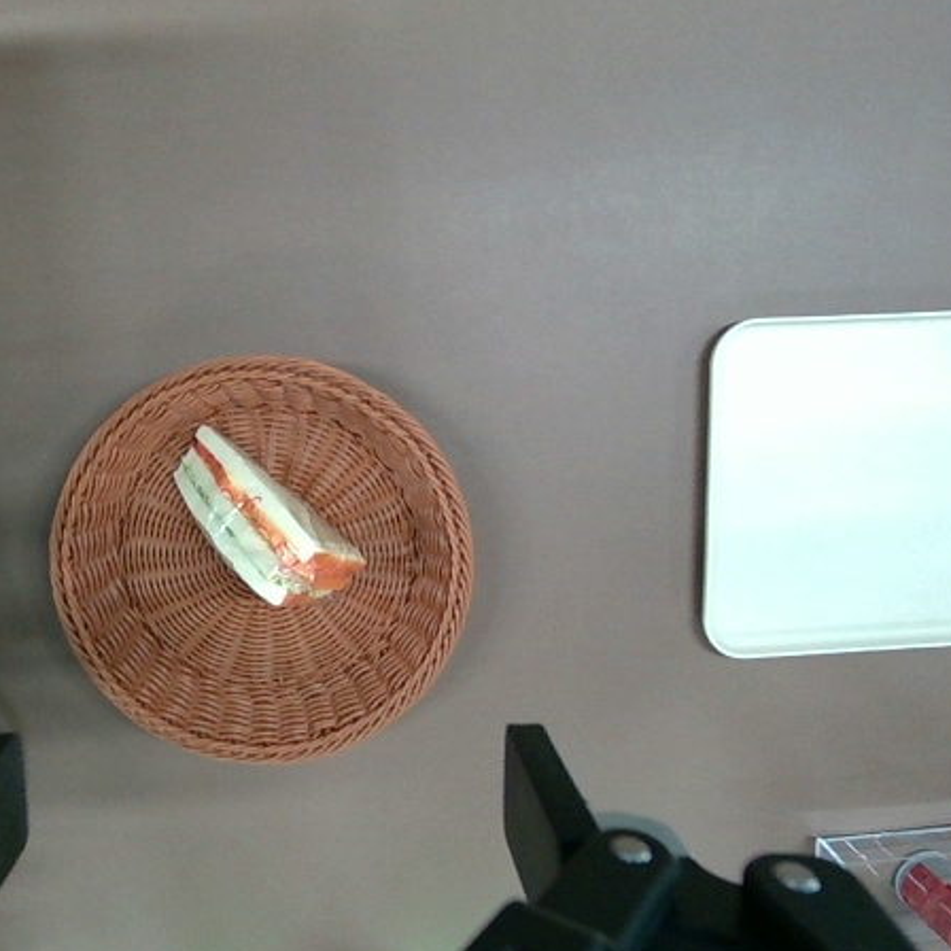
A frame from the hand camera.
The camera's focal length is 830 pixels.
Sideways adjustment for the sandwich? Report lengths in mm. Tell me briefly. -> It comes to 55 millimeters left.
